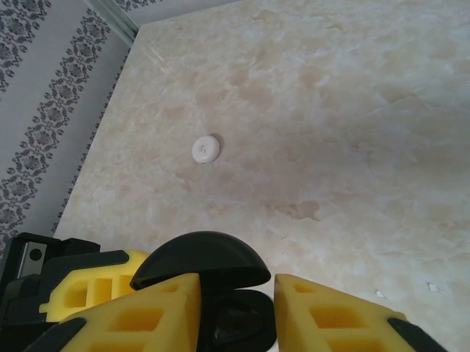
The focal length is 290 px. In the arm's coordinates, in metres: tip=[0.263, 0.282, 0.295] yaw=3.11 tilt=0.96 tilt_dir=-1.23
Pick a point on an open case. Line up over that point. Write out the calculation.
Open case: pixel (239, 327)
Going straight down, the gripper lands at: (238, 288)
Gap right in the image ≈ -0.001 m
Gap up in the image ≈ -0.012 m
Image right, in the arm's axes = (cos(yaw), sin(yaw)) = (cos(3.11), sin(3.11)) = (-1.000, 0.032)
Image up, in the arm's axes = (-sin(yaw), cos(yaw)) = (-0.032, -1.000)
Move = gap right × image right + gap up × image up = -0.001 × (-1.000, 0.032) + (-0.012) × (-0.032, -1.000) = (0.001, 0.012) m
Goal = tip + move = (0.263, 0.282) + (0.001, 0.012) = (0.264, 0.294) m
Distance to move = √(0.001² + 0.012²) = 0.012 m
Lined up already (within 0.02 m)? 0.012 < 0.02, so yes
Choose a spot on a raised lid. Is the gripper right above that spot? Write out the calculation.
Raised lid: pixel (202, 259)
Going straight down, the gripper lands at: (238, 288)
Gap right in the image ≈ -0.007 m
Gap up in the image ≈ 0.008 m
Image right, in the arm's axes = (cos(yaw), sin(yaw)) = (cos(3.11), sin(3.11)) = (-1.000, 0.032)
Image up, in the arm's axes = (-sin(yaw), cos(yaw)) = (-0.032, -1.000)
Move = gap right × image right + gap up × image up = -0.007 × (-1.000, 0.032) + 0.008 × (-0.032, -1.000) = (0.007, -0.008) m
Goal = tip + move = (0.263, 0.282) + (0.007, -0.008) = (0.270, 0.274) m
Distance to move = √(0.007² + (-0.008)²) = 0.011 m
Lined up (within 0.02 m)? 0.011 < 0.02, so yes
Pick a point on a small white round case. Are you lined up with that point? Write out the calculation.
Small white round case: pixel (206, 149)
Going straight down, the gripper lands at: (238, 288)
Gap right in the image ≈ -0.183 m
Gap up in the image ≈ 0.231 m
Image right, in the arm's axes = (cos(yaw), sin(yaw)) = (cos(3.11), sin(3.11)) = (-1.000, 0.032)
Image up, in the arm's axes = (-sin(yaw), cos(yaw)) = (-0.032, -1.000)
Move = gap right × image right + gap up × image up = -0.183 × (-1.000, 0.032) + 0.231 × (-0.032, -1.000) = (0.176, -0.237) m
Goal = tip + move = (0.263, 0.282) + (0.176, -0.237) = (0.439, 0.045) m
Distance to move = √(0.176² + (-0.237)²) = 0.295 m
Lined up (within 0.02 m)? 0.295 ≥ 0.02, so no
